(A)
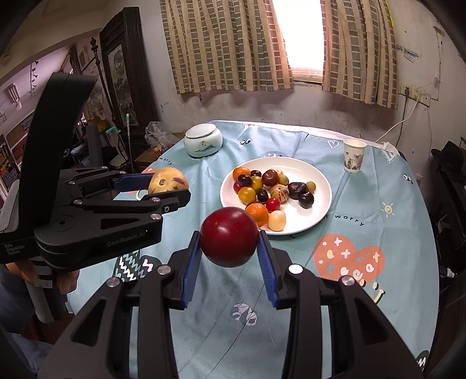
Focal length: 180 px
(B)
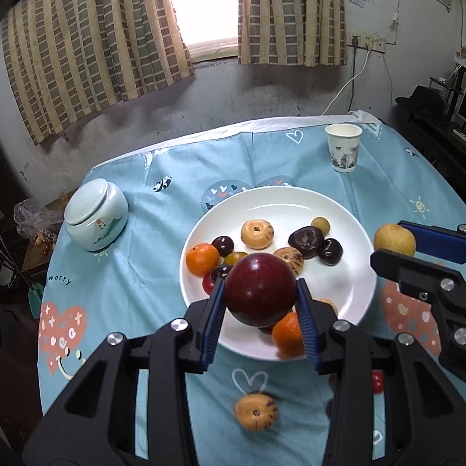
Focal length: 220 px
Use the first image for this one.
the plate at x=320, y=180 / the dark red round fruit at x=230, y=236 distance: 37.2 cm
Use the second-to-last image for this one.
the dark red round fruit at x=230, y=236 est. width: 3.6 cm
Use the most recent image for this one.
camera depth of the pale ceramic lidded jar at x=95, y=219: 28.8 cm
